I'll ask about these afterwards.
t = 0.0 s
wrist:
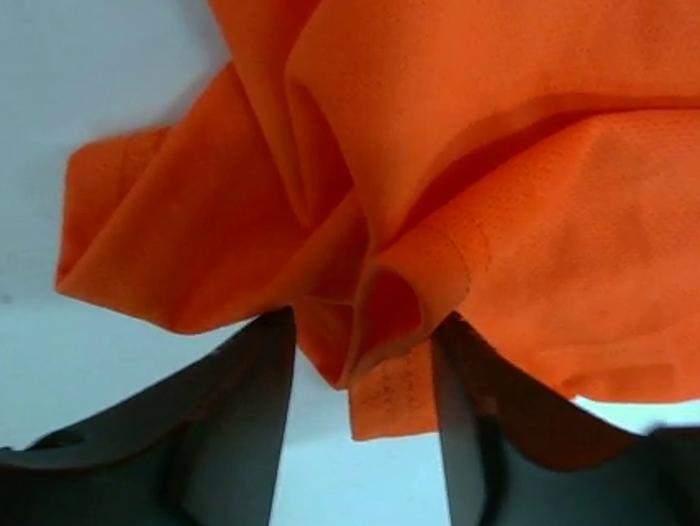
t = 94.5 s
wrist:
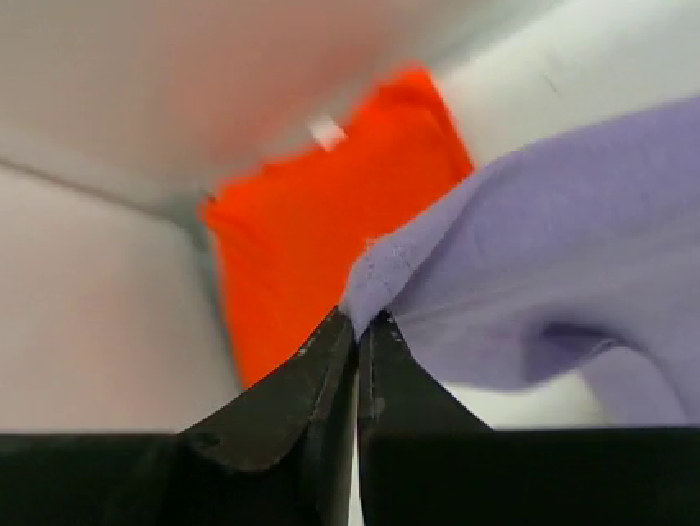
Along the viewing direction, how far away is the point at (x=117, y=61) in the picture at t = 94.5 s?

44.3 cm.

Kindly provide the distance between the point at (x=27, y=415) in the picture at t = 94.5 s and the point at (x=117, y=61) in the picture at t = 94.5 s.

24.4 cm.

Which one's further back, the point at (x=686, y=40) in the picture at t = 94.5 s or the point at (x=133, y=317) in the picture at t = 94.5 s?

The point at (x=133, y=317) in the picture at t = 94.5 s.

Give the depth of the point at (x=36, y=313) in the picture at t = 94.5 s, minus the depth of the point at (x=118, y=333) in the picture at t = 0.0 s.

31.3 cm.

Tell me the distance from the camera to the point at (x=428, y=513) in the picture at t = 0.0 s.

21.9 cm.

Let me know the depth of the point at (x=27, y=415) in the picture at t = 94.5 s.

42.7 cm.

